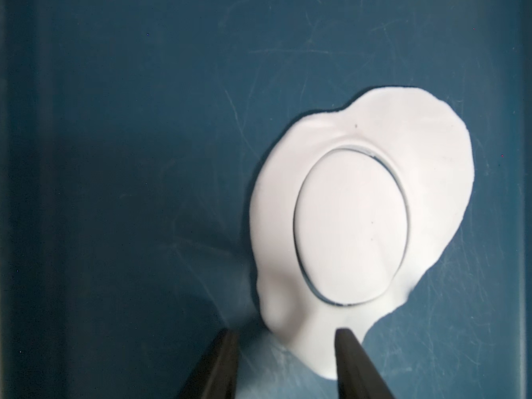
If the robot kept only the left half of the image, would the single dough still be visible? no
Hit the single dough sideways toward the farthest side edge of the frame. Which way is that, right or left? left
